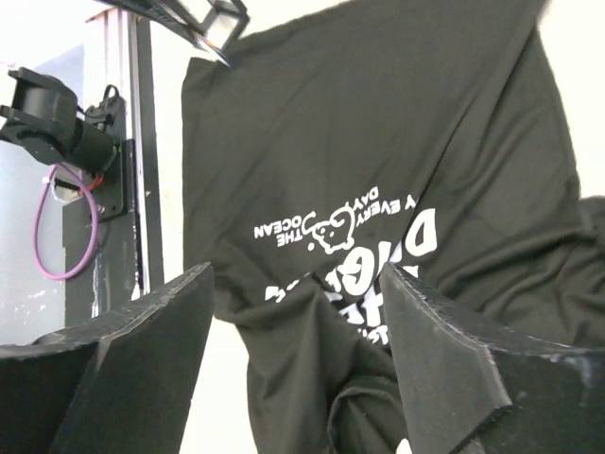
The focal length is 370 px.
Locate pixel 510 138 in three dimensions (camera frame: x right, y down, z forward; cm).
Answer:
(20.0, -8.6, 36.7)

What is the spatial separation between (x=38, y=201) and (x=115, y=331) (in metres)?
0.624

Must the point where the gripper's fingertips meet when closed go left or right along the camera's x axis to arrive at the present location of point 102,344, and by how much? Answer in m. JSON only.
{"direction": "left", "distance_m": 0.035}

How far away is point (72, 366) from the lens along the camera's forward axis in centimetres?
6.2

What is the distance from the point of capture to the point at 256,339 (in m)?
0.379

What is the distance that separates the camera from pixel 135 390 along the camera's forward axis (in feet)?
0.275

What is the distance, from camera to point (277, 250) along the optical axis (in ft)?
1.354

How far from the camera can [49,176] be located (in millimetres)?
573

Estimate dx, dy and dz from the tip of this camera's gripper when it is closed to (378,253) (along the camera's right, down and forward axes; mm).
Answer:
(71, 8, 209)

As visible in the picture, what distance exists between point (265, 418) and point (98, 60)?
0.616 metres

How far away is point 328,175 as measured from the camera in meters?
0.419

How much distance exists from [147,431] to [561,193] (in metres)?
0.377

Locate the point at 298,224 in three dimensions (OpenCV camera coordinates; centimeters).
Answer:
(-1.3, -0.1, 41.2)

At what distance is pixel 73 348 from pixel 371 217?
0.335 m

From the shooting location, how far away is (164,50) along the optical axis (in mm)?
574

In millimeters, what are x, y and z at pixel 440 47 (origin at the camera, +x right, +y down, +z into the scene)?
(148, -201, 417)

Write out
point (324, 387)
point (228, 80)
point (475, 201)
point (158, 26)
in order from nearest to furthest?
point (324, 387) < point (475, 201) < point (228, 80) < point (158, 26)

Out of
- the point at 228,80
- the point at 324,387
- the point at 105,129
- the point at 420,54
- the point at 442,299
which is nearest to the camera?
the point at 442,299

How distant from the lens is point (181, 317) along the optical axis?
0.367 feet

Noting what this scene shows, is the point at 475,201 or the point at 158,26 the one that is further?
the point at 158,26

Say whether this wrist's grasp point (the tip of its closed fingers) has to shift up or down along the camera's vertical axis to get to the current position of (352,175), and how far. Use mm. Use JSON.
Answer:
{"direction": "up", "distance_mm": 73}

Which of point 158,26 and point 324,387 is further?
point 158,26

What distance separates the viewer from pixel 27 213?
572 millimetres

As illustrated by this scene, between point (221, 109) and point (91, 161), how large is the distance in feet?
0.623

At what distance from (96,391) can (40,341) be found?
1.7 centimetres

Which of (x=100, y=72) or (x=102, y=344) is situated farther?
(x=100, y=72)

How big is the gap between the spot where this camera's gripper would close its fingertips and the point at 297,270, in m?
0.247
